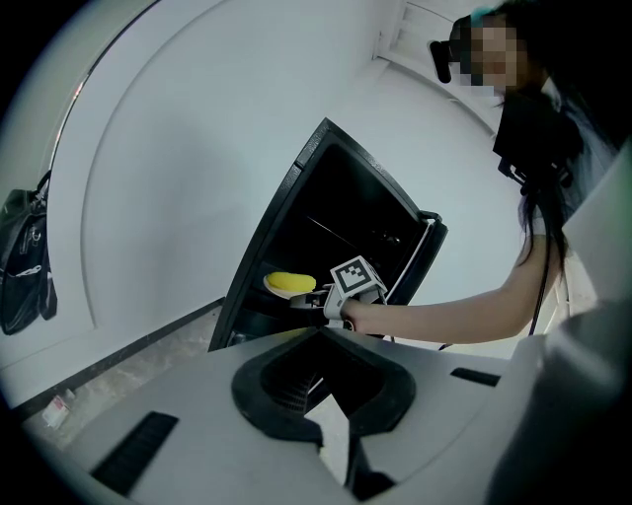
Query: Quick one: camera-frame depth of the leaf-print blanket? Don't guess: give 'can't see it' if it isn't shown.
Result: can't see it
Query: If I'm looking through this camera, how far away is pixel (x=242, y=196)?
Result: 64.1 centimetres.
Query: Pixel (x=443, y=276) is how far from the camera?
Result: 92.5 centimetres.
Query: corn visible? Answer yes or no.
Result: Yes.
